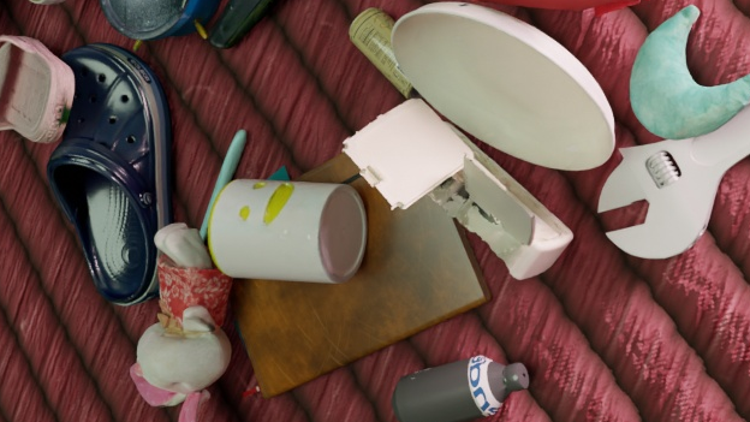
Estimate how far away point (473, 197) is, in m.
0.754
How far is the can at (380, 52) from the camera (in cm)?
91.7
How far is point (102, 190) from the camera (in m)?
0.979
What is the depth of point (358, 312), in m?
0.937
